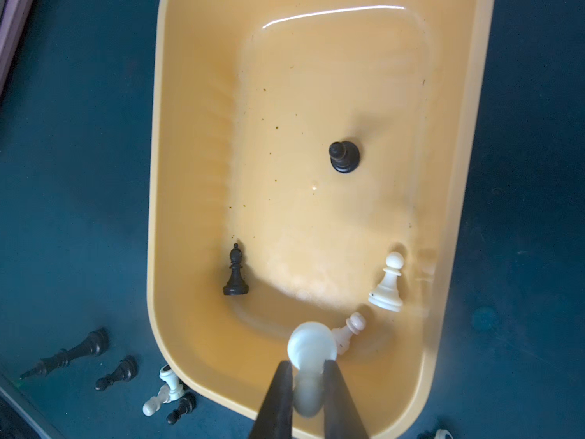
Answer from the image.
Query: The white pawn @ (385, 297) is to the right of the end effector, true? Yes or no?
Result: yes
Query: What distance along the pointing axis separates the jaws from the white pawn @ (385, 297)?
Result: Roughly 0.065 m.
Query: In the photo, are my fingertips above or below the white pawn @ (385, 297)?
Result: Below.
